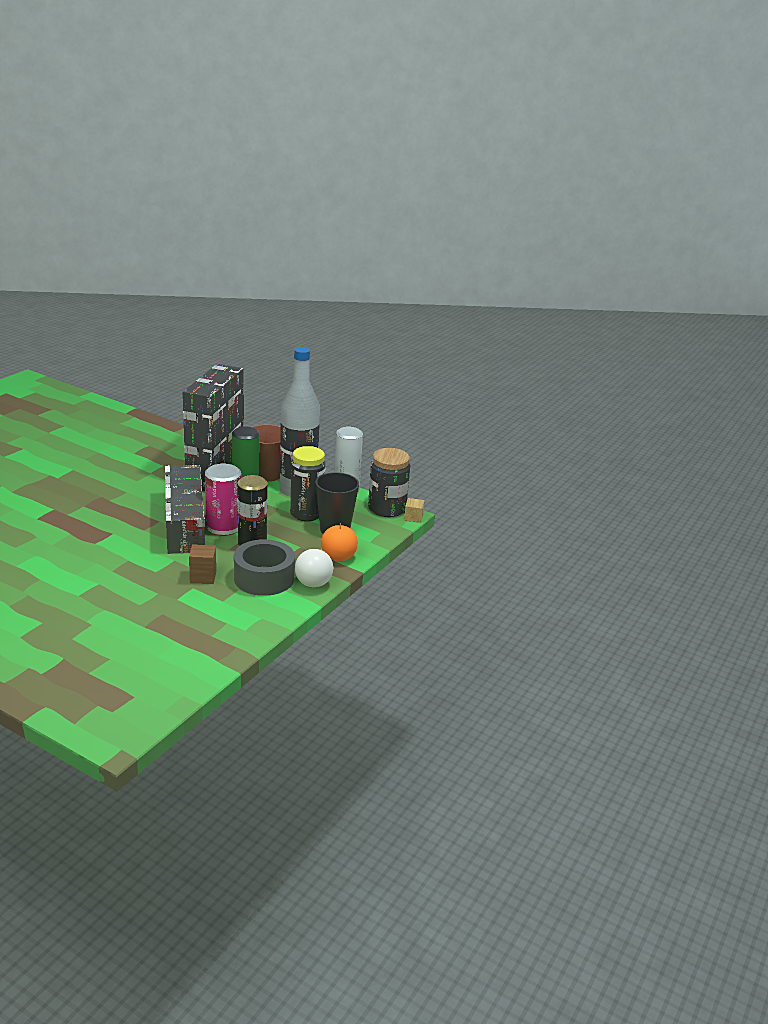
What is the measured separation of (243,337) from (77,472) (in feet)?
8.836

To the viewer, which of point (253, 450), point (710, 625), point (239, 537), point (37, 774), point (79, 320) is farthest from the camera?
point (79, 320)

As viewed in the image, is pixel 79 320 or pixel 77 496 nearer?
pixel 77 496

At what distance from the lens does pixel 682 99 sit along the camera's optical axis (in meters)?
4.866

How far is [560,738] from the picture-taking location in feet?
8.001

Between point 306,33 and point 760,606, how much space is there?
10.651 ft

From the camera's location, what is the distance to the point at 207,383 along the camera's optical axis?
1.967m

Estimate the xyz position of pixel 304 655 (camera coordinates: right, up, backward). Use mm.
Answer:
(-209, -378, -2649)

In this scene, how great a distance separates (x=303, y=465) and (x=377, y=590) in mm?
1103

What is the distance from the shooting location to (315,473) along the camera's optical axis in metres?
1.894

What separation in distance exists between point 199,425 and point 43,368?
8.207 feet

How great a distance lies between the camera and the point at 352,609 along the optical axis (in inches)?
111.96

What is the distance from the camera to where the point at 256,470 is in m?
1.996

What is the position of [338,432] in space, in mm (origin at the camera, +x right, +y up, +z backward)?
(-90, 157, -1995)

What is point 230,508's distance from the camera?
72.96 inches

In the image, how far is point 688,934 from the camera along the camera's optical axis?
1975mm

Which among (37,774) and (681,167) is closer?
(37,774)
